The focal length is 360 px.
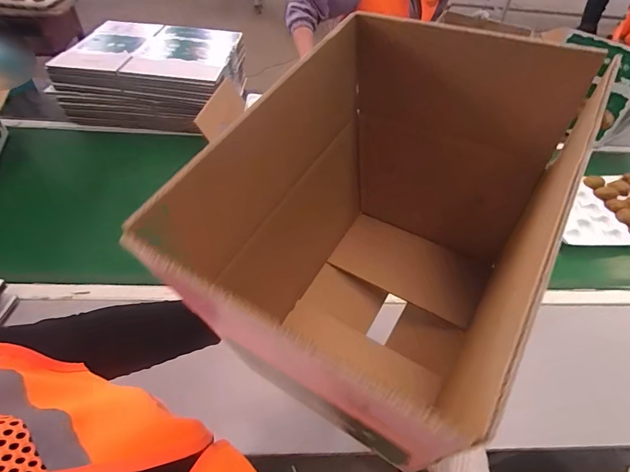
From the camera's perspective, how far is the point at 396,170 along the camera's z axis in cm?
48.1

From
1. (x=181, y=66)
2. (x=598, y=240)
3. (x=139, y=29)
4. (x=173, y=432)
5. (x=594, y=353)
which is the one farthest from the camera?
(x=139, y=29)

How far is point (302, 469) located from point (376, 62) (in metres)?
1.59

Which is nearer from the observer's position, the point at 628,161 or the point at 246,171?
the point at 246,171

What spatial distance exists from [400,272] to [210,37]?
124.8cm

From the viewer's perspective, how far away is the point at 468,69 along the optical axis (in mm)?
349

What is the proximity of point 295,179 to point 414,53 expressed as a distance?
174mm

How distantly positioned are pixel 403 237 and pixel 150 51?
1215 mm

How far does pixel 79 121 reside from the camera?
1250 mm

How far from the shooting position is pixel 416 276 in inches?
24.30

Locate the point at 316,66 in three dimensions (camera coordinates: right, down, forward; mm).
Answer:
(2, -160, 344)

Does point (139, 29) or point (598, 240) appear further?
point (139, 29)

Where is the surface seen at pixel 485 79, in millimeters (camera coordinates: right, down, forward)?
(163, -150, 350)

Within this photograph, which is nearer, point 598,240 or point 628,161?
point 598,240

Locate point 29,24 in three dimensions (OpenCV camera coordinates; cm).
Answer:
(-158.6, -117.7, 202.9)

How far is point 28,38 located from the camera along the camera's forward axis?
6.911 feet

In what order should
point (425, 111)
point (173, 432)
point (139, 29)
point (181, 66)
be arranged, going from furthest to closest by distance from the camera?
1. point (139, 29)
2. point (181, 66)
3. point (425, 111)
4. point (173, 432)

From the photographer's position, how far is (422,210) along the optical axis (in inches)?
20.97

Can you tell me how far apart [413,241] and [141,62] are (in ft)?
3.74

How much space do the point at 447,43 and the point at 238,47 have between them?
1258mm

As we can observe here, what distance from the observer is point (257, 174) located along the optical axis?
0.35 metres

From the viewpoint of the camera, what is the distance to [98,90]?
118.9cm

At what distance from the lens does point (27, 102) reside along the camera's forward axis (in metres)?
1.38
